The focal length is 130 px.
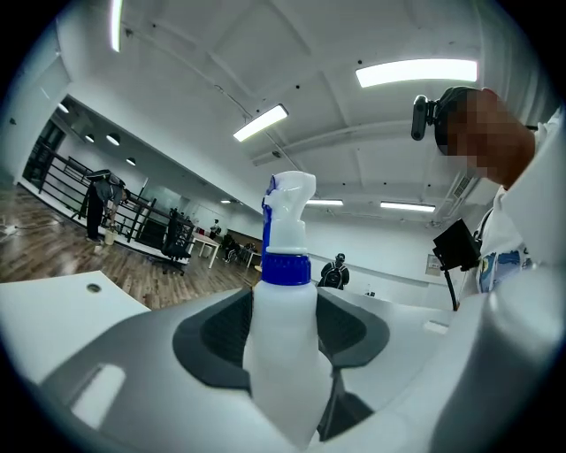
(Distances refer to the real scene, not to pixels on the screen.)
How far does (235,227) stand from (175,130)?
4.376 meters

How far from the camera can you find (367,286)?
2.982m

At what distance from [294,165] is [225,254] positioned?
4330 mm

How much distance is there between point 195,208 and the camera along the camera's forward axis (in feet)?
17.204

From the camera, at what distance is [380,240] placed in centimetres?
313.8

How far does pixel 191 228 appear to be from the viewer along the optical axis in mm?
2795

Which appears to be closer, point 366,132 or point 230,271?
point 366,132

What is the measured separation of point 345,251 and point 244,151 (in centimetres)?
400.4

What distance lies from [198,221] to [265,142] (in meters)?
4.542

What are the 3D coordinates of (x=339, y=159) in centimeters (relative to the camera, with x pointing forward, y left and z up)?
(249.6, -119.4, 134.5)

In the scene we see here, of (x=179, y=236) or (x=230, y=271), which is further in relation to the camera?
(x=230, y=271)

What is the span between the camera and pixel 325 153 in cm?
248.8

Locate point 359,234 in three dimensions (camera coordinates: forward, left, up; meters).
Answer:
(3.543, -2.252, -0.313)

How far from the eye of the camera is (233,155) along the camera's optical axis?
10.228ft

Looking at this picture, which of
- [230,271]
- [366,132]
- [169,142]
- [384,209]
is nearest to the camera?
[366,132]

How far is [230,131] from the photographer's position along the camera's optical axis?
268.5 cm

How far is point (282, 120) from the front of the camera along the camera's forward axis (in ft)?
7.004
